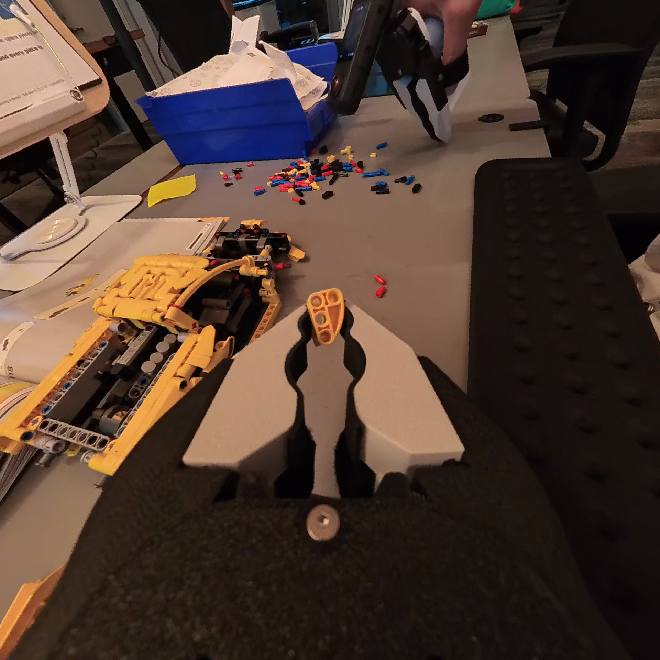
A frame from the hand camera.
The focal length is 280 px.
Measured from the camera, the closer of the spot at (568, 193) and the yellow-orange lego plate at (326, 316) is the yellow-orange lego plate at (326, 316).
In the real scene, the spot at (568, 193) and the spot at (119, 58) are separated by 2277 millimetres, point to point.
From the viewpoint of this photo, the blue bin at (232, 121) is 429 millimetres away.
Of the spot at (119, 58) and the grey table at (410, 232), the lower depth value goes to the grey table at (410, 232).
